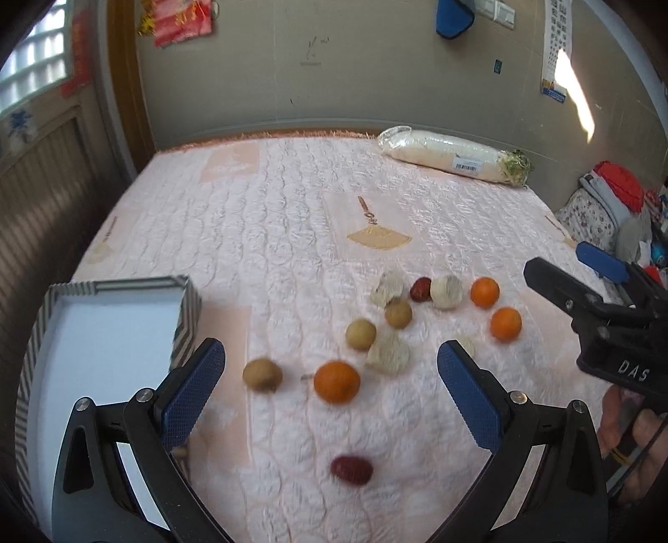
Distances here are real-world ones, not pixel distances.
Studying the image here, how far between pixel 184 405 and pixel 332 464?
11.5 centimetres

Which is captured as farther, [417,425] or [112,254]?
[112,254]

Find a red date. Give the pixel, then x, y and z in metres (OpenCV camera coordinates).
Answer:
(352, 469), at (0.014, 0.124, 0.129)

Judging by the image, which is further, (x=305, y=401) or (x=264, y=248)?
(x=264, y=248)

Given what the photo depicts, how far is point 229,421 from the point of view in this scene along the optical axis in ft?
0.509

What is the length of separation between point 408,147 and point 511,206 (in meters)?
0.216

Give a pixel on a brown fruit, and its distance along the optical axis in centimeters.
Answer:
[262,375], 16.2 centimeters

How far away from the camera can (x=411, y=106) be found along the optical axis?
587mm

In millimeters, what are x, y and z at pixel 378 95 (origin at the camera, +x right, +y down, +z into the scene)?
(130, -473, 559)

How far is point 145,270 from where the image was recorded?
23.9 cm

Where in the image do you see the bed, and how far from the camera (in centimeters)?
[292, 217], 30.4 centimeters

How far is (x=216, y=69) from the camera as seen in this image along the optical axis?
1.450ft

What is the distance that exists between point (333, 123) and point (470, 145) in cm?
38.2

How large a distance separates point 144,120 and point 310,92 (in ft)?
1.523

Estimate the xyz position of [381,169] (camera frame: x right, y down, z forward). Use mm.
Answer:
(86, -174, 400)

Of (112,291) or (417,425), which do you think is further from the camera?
(112,291)

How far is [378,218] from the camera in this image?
1.026ft

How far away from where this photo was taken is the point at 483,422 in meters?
0.062

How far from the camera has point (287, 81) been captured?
50.7 centimetres

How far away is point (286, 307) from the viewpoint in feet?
0.732
